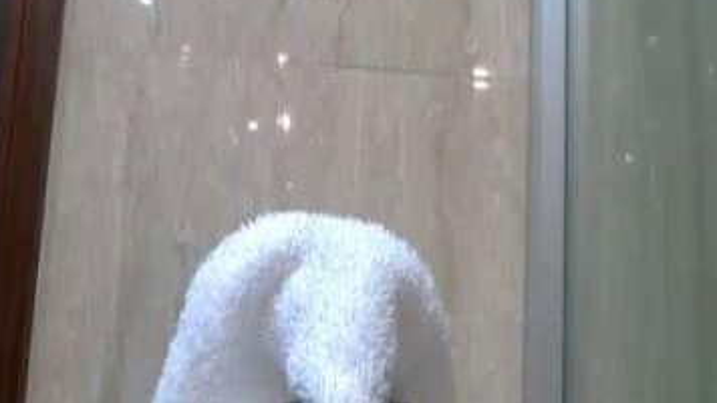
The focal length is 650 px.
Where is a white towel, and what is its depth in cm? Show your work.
Position in the image: (313, 309)
Opposite edges: (168, 355), (448, 353)
Apparent size = √((448 - 168)² + (355 - 353)²) = 280 px
Real size ≈ 9.4 cm
Distance = focal length × real size / apparent size = 650 × 9.4 / 280 = 21.8 cm
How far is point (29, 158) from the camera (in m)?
0.68
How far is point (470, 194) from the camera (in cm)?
67.9
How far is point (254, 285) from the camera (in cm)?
21.3
